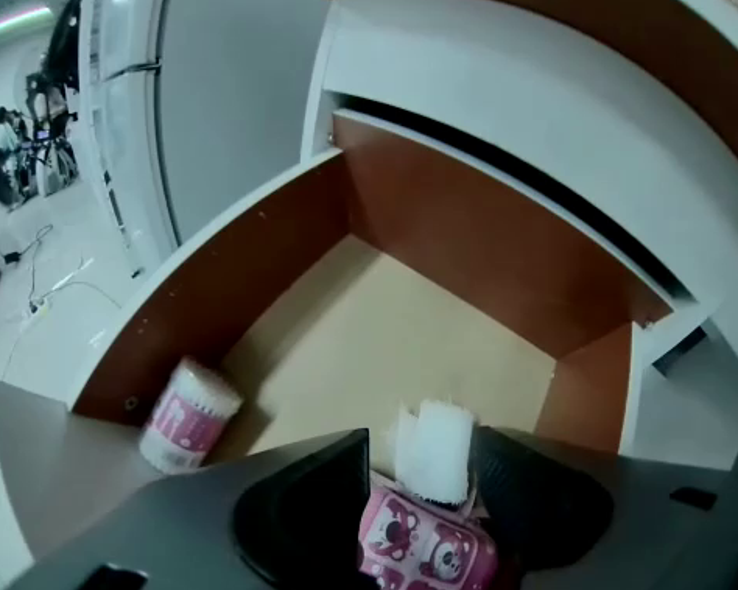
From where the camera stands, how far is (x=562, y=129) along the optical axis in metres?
0.084

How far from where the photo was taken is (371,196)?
218 millimetres

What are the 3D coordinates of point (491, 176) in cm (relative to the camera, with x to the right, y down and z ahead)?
(7.4, -7.8, 12.9)

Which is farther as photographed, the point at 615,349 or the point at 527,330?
the point at 527,330

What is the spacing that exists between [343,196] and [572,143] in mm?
199

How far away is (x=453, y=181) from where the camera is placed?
0.151m

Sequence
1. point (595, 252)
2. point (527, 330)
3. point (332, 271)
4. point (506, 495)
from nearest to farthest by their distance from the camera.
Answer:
point (506, 495) → point (595, 252) → point (527, 330) → point (332, 271)

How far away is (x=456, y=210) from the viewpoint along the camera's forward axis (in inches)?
6.55

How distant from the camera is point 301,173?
17.7 cm

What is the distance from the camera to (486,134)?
115 millimetres

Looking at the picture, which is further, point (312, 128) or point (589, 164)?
point (312, 128)

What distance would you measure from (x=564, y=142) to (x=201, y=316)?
260mm

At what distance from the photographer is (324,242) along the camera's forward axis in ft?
0.831

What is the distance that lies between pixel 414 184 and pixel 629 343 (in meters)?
0.201

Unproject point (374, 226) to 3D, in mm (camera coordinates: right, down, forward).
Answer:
(5, -72, 246)

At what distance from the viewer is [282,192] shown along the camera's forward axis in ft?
0.569

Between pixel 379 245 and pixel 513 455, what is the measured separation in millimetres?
236

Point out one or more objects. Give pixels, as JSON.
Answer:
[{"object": "pink-and-white cotton swab tub", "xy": [186, 416]}, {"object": "open wooden desk drawer", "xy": [388, 327]}]
